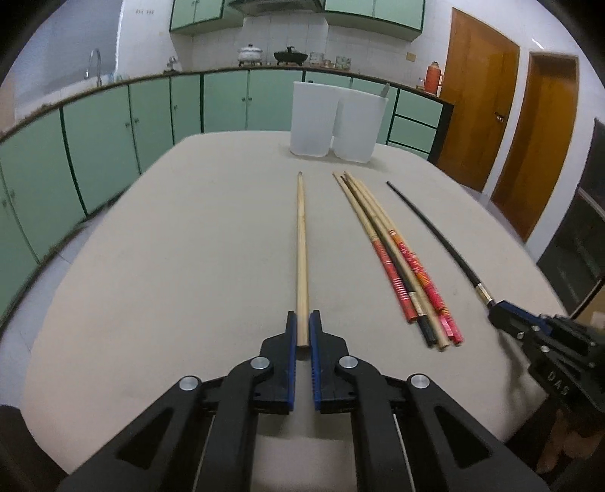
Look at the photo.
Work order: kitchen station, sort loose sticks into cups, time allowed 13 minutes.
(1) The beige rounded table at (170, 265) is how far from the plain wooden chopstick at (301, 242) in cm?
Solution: about 10.2 cm
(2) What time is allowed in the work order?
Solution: 13 minutes
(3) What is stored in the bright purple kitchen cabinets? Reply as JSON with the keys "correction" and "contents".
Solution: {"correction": "The kitchen cabinets are pale green, not purple.", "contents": "not visible, as the doors are closed"}
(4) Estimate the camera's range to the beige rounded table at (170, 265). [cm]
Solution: about 15.2 cm
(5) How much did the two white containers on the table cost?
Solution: The photo doesn't show what they cost.
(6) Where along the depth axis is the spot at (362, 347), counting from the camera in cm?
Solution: about 12.4 cm
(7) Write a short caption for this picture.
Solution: Gripper at work on a kitchen table
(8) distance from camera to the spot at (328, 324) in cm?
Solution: about 13.4 cm
